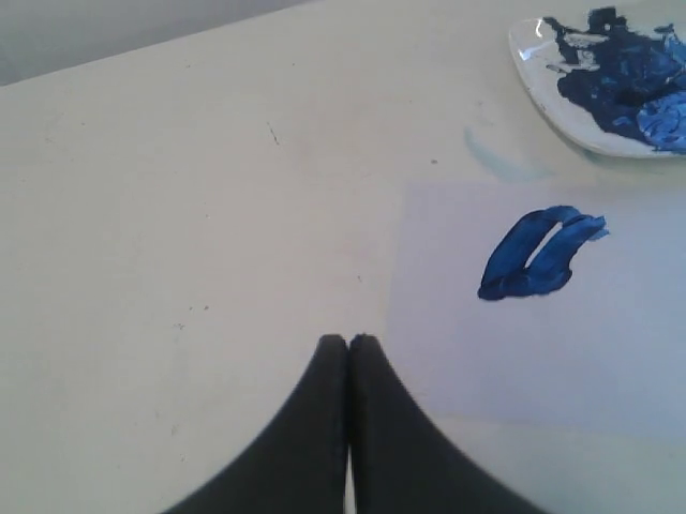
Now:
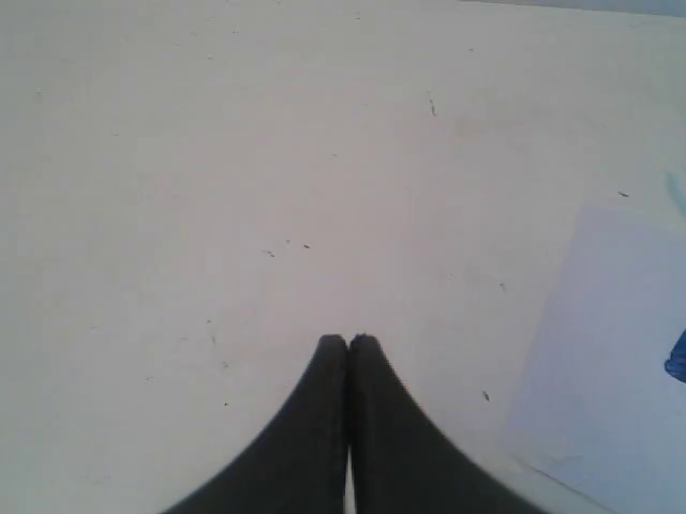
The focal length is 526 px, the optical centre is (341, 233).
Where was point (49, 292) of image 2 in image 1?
[20, 428]
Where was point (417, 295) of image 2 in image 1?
[300, 312]
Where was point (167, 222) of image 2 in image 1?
[89, 332]
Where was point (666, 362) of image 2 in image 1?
[478, 291]
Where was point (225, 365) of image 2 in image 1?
[174, 428]
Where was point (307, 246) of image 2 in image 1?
[206, 307]
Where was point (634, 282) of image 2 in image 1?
[451, 237]
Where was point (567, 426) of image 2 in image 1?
[421, 369]
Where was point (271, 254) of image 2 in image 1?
[181, 325]
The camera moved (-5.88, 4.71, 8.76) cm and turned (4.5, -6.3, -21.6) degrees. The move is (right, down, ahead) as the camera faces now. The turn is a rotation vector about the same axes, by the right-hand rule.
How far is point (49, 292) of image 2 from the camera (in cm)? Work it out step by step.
In image 1: (20, 428)
Lens distortion: small
Without the rotation = (20, 428) rotated by (-4.5, 6.3, 21.6) degrees = (34, 343)
Disparity in y = 343 - 292 = 51 px
Pixels from centre = 343 - 233 = 110 px
Depth = (focal length * move down - pixels from centre * move ahead) / disparity = (526 * 4.71 - 110 * 8.76) / 51 = (2477.46 - 963.6) / 51 = 1513.86 / 51 = 29.7 cm
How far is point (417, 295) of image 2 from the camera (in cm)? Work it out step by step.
In image 1: (300, 312)
Lens distortion: small
Without the rotation = (300, 312) rotated by (-4.5, 6.3, 21.6) degrees = (322, 343)
Disparity in x = 322 - 417 = -95 px
Pixels from centre = 322 - 341 = -19 px
Depth = (focal length * move right - pixels from centre * move ahead) / disparity = (526 * (-5.88) - (-19) * 8.76) / (-95) = (-3092.88 - (-166.44)) / (-95) = -2926.44 / (-95) = 30.8 cm
